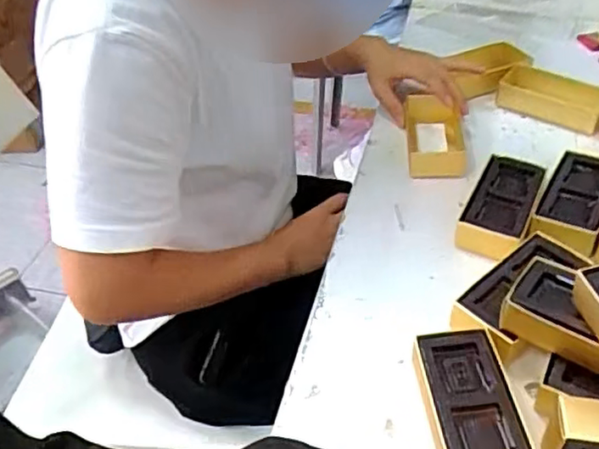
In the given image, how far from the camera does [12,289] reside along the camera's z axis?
1.528m

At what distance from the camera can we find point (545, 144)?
2.304 ft

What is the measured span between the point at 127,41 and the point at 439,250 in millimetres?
315

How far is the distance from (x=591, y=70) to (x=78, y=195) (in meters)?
0.670

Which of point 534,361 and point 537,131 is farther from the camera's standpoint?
point 537,131

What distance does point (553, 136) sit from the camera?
69.9 centimetres

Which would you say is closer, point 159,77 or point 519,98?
point 159,77

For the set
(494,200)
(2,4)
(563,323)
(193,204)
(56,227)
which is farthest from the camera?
(2,4)

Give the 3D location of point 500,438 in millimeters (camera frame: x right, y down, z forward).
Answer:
(130, 139, 400)

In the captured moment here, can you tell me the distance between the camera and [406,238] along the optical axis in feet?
1.891

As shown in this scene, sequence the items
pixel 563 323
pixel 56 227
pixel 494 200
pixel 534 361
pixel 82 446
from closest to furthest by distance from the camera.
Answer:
pixel 82 446, pixel 563 323, pixel 534 361, pixel 56 227, pixel 494 200

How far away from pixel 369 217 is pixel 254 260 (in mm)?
139

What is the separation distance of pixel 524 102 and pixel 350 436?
468mm

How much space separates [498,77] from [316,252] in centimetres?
31.0

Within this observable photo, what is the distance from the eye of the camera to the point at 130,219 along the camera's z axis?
1.708ft

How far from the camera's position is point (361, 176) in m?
0.658

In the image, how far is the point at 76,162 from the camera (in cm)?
50.3

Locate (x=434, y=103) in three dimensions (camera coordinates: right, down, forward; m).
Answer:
(0.152, -0.136, 0.699)

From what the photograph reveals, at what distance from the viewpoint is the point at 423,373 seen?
443mm

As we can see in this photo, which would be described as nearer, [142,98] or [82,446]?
[82,446]

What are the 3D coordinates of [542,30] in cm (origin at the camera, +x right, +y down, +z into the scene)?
(33.9, -27.0, 86.3)

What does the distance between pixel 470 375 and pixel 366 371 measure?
7.8 cm

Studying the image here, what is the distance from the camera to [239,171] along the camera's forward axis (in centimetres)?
65.4
